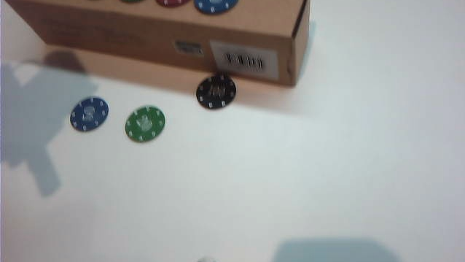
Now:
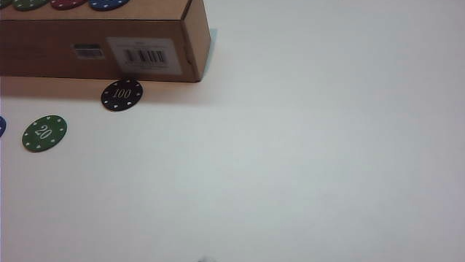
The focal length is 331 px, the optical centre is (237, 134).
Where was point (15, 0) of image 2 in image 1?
out of view
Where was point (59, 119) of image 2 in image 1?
[158, 111]
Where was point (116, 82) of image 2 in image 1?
[210, 77]
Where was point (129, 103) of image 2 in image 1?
[223, 102]
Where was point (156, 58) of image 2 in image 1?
[255, 63]
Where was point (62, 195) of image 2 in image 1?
[165, 192]
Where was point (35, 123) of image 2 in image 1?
[136, 113]
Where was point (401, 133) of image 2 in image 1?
out of view
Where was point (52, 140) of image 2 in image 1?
[153, 132]
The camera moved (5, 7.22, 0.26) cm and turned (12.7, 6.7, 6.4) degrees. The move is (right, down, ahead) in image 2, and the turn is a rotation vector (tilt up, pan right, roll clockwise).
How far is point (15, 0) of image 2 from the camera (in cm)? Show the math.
Match in image 1: out of view, so can't triangulate
Depth by eye ≈ 30.4 cm
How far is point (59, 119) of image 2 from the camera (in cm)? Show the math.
Match in image 1: (158, 111)
Lens distortion: small
Corrected for the turn = (158, 111) rotated by (-12.7, -6.7, -6.4) degrees = (116, 197)
Shift in y = 197 - 119 = 78 px
Pixels from centre = 197 - 134 = 63 px
Depth = (focal length · move down - pixels from centre · move ahead) / shift = (331 · 7.22 - 63 · 0.26) / 78 = (2389.82 - 16.38) / 78 = 2373.44 / 78 = 30.4 cm
